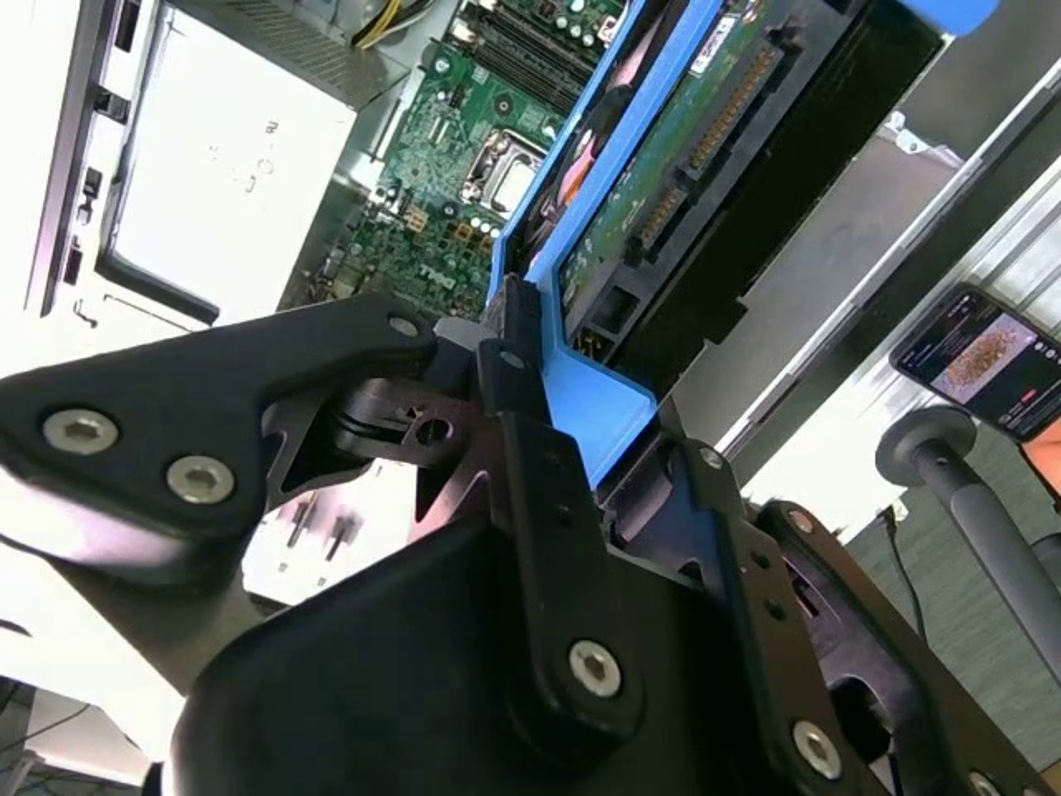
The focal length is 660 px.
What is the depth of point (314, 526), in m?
0.589
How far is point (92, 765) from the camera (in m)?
2.028
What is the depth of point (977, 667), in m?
2.027
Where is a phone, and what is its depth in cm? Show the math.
Position in the image: (970, 352)
Edge pixels: (961, 406), (1018, 315)
Apparent span = √((1018 − 961)² + (406 − 315)²) = 107 px
Physical span ≈ 8.0 cm
Distance from the camera = focal length × physical span ÷ apparent span = 660 × 8.0 ÷ 107 = 49.3 cm
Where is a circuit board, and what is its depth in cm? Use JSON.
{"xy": [473, 140], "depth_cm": 40.9}
